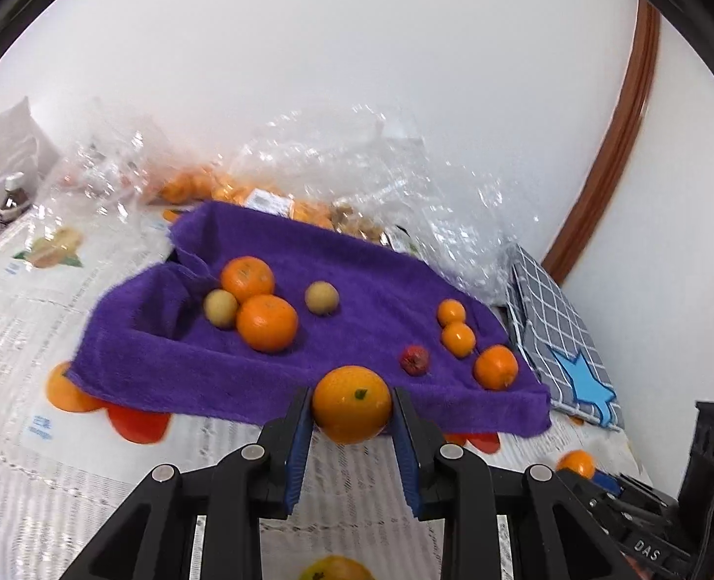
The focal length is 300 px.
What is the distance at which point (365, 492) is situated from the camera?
140 mm

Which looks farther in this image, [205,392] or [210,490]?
[205,392]

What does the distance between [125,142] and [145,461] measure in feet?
1.039

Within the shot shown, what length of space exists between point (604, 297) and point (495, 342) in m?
0.464

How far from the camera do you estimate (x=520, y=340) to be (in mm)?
348

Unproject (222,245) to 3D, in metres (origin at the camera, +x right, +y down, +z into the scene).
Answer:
(-0.128, -0.045, 0.269)

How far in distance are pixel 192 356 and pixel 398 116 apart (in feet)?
1.524

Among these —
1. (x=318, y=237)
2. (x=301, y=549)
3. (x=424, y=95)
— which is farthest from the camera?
(x=424, y=95)

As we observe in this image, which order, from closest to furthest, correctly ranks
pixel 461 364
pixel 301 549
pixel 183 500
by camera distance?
1. pixel 183 500
2. pixel 301 549
3. pixel 461 364

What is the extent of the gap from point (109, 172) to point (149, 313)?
8.26 inches

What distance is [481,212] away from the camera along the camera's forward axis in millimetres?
339

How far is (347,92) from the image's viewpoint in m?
0.397

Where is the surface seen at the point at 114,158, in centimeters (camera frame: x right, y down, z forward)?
(-25.4, -14.8, 22.1)

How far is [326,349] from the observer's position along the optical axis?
219 millimetres

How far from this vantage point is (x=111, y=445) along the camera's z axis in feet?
0.314

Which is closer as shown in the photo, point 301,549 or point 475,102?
point 301,549

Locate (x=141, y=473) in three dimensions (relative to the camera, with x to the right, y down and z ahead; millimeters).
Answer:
(-102, 83, 94)

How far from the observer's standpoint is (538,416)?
0.220 m

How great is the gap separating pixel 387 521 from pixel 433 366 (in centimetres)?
14.7

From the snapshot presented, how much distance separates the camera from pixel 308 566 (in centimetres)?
9.2

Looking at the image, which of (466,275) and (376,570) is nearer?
(376,570)

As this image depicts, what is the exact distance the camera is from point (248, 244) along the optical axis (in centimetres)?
28.7

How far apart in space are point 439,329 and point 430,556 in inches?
8.97
